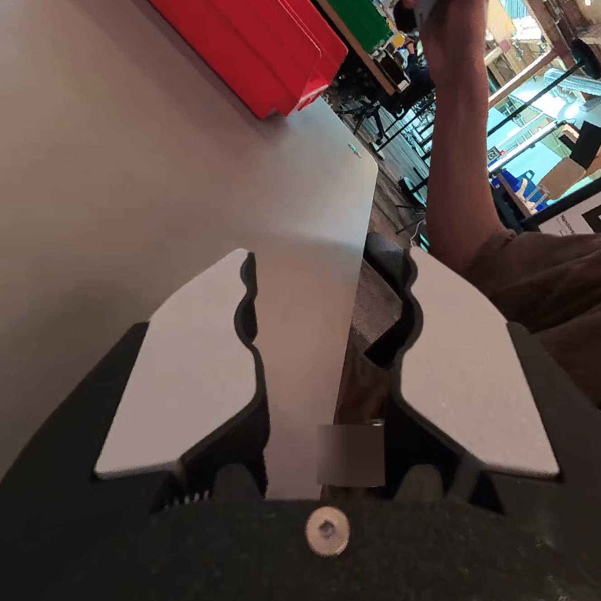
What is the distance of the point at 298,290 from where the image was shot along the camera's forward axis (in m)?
0.30

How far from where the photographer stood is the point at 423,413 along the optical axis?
6.8 centimetres

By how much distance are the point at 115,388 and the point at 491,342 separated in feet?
0.27

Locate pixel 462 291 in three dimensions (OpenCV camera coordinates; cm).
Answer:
(4.6, -0.3, 9.9)

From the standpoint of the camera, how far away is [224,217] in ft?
0.93

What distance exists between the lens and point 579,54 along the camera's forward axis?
272.9cm

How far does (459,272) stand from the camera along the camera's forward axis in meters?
0.48

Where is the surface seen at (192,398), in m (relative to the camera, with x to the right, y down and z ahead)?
(-0.021, 0.019, 0.075)

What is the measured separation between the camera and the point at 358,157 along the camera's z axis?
0.65m

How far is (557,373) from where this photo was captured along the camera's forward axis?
7.4 centimetres

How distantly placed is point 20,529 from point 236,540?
33 mm

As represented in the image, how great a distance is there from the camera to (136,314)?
19.3 centimetres

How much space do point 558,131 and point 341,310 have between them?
10.031ft

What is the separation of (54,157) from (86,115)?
2.01 inches

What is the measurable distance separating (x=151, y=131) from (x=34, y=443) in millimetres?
262

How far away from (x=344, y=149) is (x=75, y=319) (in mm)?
537

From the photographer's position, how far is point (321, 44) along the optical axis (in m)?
0.51

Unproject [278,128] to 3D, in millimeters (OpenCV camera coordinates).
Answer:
(-25, -219, 449)
